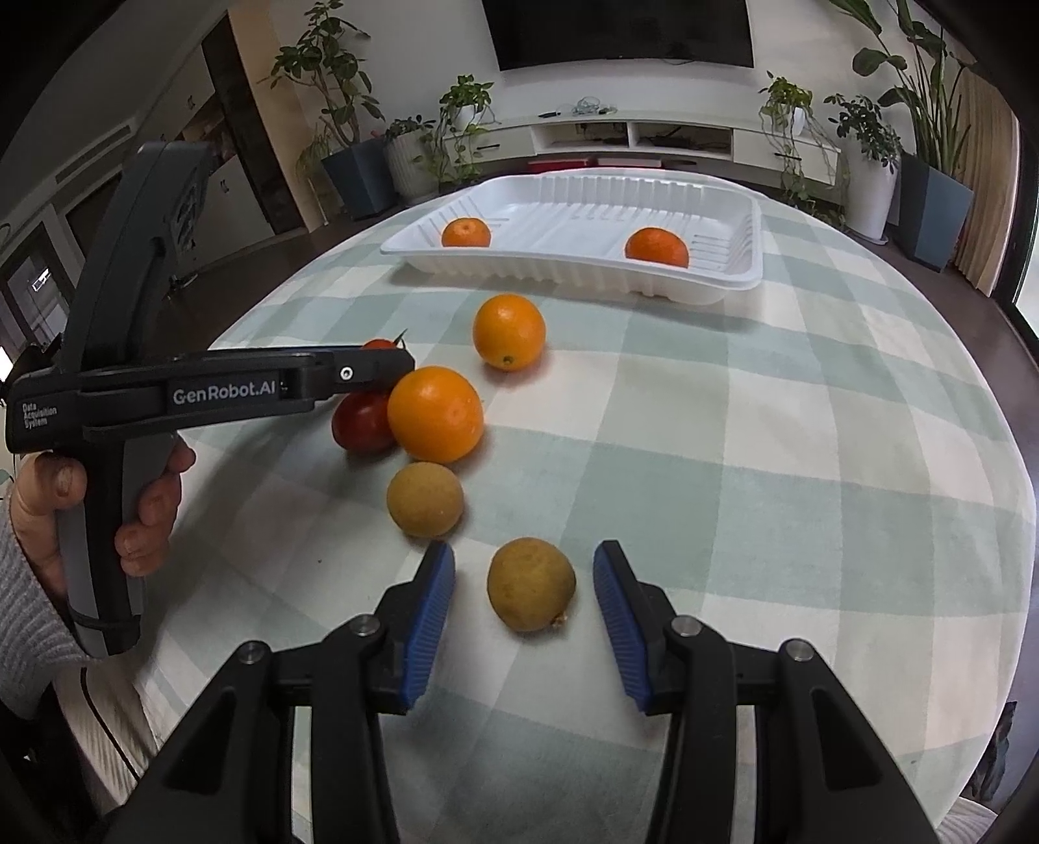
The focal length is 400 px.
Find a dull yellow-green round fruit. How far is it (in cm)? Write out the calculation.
Location: (532, 582)
Edges: (489, 598), (572, 568)
Apparent span = sqrt((572 - 489)^2 + (598 - 568)^2) = 88 px
True span ≈ 2.5 cm
Depth = focal length * true span / apparent span = 400 * 2.5 / 88 = 11.4 cm
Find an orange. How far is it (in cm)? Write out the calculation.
Location: (434, 411)
Edges: (410, 372), (461, 457)
Apparent span = sqrt((461 - 410)^2 + (457 - 372)^2) = 99 px
True span ≈ 3.8 cm
Depth = focal length * true span / apparent span = 400 * 3.8 / 99 = 15.4 cm
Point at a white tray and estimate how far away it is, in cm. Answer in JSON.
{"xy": [564, 226], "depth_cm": 31.0}
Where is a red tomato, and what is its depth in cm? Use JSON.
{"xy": [358, 420], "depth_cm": 15.9}
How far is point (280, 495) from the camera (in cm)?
17.0
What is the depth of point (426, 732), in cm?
9.7
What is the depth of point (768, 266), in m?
0.222
